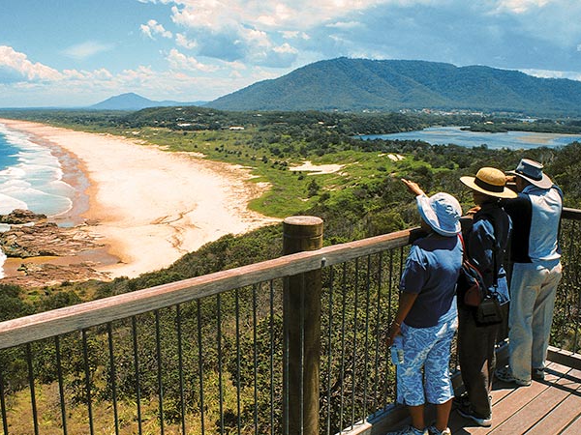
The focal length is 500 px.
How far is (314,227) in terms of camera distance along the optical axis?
9.00 ft

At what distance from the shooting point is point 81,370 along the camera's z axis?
872cm

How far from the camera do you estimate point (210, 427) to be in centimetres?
638

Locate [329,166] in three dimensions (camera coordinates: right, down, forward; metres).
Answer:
(4.27, -5.56, 55.29)

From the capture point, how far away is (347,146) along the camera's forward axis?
69031mm

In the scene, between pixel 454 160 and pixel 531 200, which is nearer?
pixel 531 200

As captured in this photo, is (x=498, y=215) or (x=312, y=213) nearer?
(x=498, y=215)

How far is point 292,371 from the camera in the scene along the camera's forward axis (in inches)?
116

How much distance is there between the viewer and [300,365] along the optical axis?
115 inches

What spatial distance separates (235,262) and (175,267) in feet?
11.2

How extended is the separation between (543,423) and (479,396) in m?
0.58

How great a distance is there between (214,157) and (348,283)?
5855 cm

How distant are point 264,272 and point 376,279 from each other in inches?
322

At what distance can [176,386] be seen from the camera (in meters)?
7.17

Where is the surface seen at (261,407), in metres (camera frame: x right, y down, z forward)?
(-0.35, 2.34, 6.19)

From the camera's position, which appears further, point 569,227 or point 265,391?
point 569,227

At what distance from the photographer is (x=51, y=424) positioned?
664 cm

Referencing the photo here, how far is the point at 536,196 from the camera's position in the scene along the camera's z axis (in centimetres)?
365

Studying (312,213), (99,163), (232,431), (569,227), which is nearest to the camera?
(232,431)

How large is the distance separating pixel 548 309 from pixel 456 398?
102 cm

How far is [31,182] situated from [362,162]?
32258 mm

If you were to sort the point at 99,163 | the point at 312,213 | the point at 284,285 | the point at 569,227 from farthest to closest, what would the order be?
the point at 99,163, the point at 312,213, the point at 569,227, the point at 284,285

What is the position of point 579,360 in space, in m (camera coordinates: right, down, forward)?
(2.52, 1.25, 4.49)
